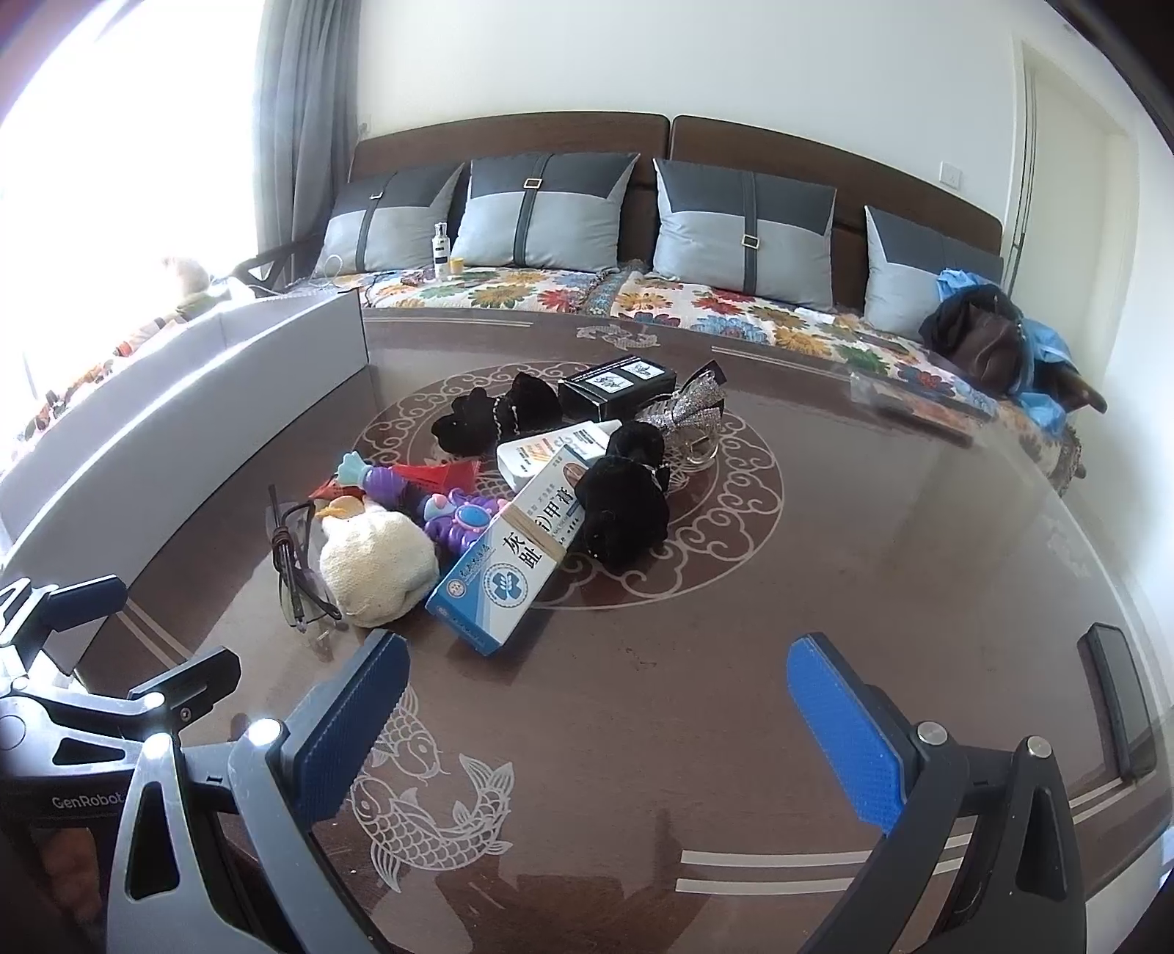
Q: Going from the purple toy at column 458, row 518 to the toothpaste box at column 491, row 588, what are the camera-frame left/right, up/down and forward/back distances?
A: 3.1 centimetres to the right, 3.2 centimetres down, 4.9 centimetres back
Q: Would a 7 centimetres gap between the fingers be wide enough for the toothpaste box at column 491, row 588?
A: Yes
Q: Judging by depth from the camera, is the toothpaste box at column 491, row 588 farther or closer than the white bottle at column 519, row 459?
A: Closer
